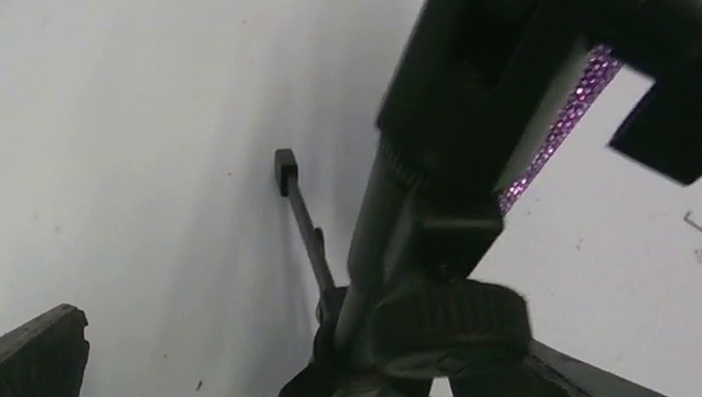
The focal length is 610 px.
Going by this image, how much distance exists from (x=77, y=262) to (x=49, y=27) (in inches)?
5.71

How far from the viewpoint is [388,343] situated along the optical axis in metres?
0.08

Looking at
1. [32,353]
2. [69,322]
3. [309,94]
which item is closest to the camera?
[32,353]

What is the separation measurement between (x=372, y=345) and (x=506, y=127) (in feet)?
0.11

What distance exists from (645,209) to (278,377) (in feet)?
0.61

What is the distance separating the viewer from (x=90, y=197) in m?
0.26

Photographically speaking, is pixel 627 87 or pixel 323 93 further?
pixel 627 87

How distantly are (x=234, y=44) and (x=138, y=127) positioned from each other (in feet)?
0.24

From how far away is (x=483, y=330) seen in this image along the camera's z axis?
83 millimetres

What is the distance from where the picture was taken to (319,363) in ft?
0.53

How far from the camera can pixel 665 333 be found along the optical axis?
263mm

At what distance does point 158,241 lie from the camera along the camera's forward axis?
0.25m

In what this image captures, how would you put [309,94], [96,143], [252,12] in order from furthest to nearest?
1. [252,12]
2. [309,94]
3. [96,143]

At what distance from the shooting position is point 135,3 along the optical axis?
1.084ft

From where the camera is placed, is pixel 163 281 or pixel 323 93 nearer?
pixel 163 281

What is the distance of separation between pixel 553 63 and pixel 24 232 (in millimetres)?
240

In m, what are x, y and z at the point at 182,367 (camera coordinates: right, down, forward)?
(-0.064, 0.064, 0.222)

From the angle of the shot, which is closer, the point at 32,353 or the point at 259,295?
the point at 32,353

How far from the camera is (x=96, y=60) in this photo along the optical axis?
30.3 centimetres

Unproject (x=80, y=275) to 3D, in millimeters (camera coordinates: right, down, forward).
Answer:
(-111, 31, 237)

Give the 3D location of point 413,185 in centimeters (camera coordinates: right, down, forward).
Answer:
(0.8, -0.2, 8.4)

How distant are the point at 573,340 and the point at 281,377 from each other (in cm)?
11.8

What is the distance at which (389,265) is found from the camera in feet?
0.32
